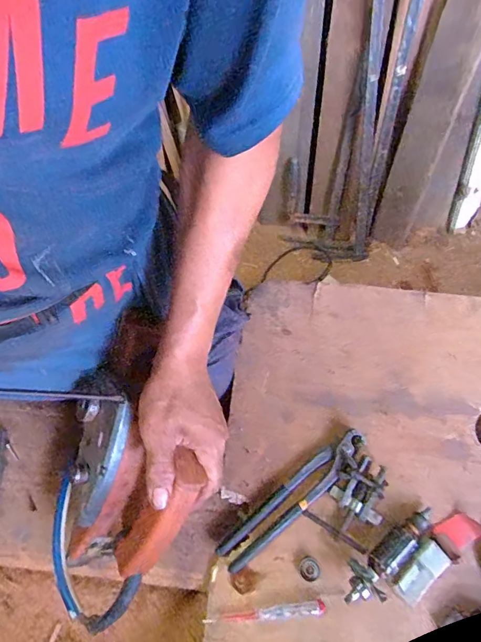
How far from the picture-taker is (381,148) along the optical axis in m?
1.196

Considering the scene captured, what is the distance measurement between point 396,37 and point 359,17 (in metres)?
0.101

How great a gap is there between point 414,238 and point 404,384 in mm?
1070

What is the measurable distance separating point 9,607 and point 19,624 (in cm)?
2.7

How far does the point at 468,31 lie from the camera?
100.1 cm

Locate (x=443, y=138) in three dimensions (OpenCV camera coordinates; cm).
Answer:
(57.5, -51.4, 118.6)

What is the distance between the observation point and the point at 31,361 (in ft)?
1.318

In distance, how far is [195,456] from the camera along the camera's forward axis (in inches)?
15.28

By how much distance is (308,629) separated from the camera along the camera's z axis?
0.473m

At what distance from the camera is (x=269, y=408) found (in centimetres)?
55.9

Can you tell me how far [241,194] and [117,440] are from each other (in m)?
0.257

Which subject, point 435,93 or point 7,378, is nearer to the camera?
point 7,378

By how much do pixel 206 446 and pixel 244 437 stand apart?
6.80 inches

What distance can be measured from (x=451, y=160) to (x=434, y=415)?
3.416 ft

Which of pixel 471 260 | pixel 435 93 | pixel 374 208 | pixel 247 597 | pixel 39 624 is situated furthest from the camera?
pixel 471 260

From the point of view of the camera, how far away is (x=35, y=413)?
558mm

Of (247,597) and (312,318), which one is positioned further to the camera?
(312,318)

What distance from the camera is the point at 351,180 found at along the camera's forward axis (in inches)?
51.12

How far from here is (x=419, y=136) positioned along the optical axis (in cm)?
124.3

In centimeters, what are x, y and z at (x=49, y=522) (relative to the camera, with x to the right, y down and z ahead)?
(-23.9, 25.2, 52.6)

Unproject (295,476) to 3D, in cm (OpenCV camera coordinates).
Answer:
(6.9, 19.3, 51.9)

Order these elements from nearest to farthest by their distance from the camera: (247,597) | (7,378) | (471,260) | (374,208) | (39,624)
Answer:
1. (7,378)
2. (247,597)
3. (39,624)
4. (374,208)
5. (471,260)

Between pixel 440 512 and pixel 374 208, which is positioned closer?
pixel 440 512
